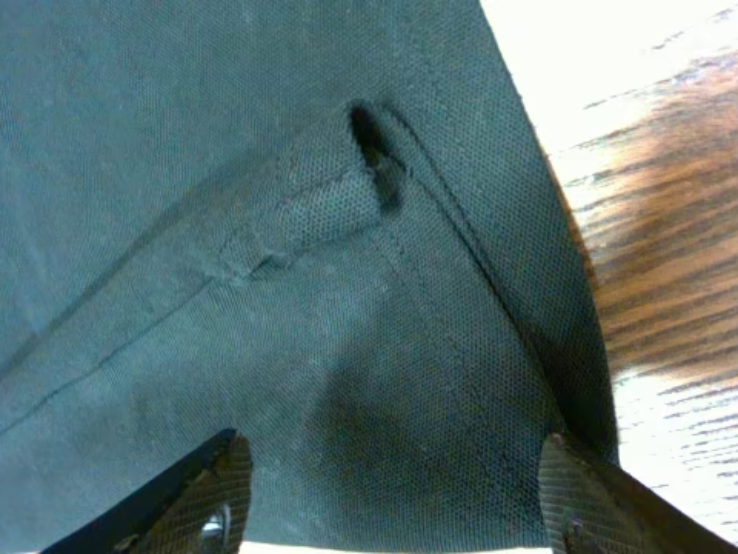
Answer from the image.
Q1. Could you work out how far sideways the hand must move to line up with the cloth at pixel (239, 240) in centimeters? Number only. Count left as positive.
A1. 4.2

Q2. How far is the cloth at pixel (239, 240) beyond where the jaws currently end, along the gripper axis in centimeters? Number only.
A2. 5.3

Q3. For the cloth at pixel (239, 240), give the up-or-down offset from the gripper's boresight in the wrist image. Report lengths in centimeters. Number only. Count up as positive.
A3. 2.4

